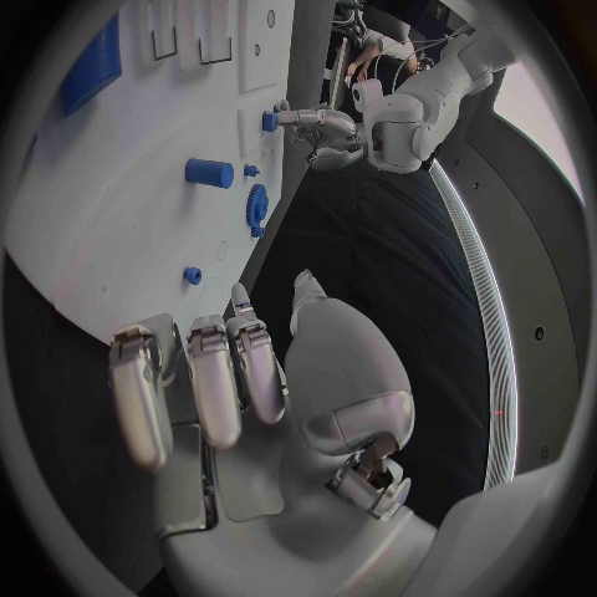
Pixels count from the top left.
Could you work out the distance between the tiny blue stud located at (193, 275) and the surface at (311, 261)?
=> The distance is about 0.736 m.
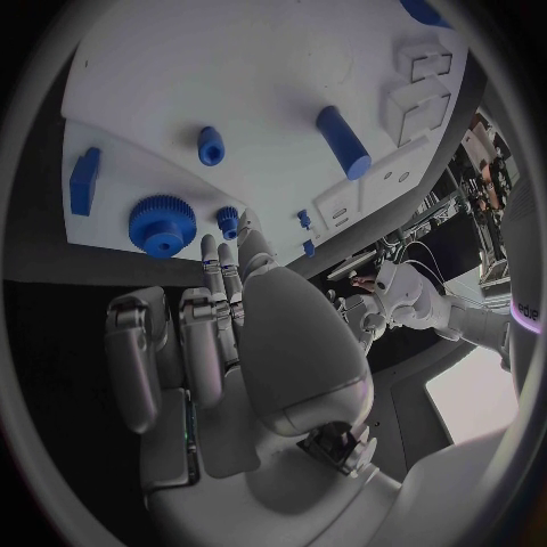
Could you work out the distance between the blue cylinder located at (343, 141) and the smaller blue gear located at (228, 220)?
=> The distance is about 0.105 m.
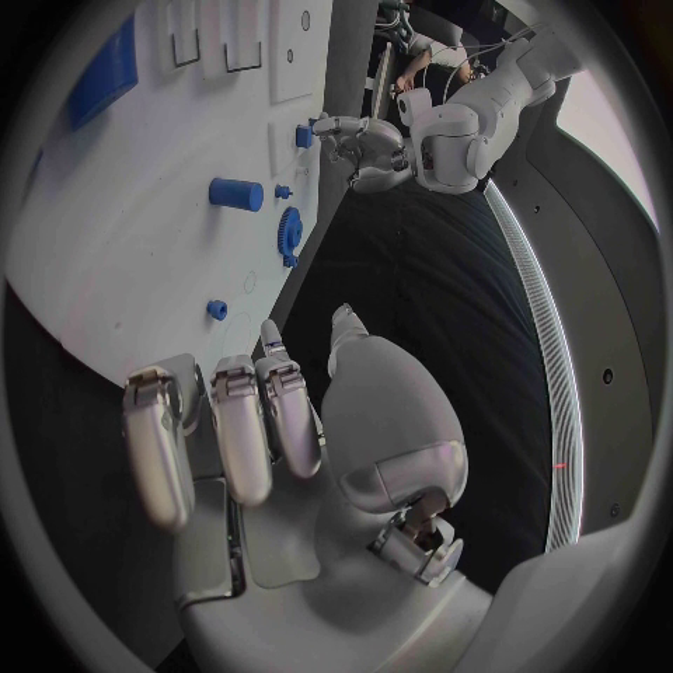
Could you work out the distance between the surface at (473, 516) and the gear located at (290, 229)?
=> The distance is about 1.005 m.
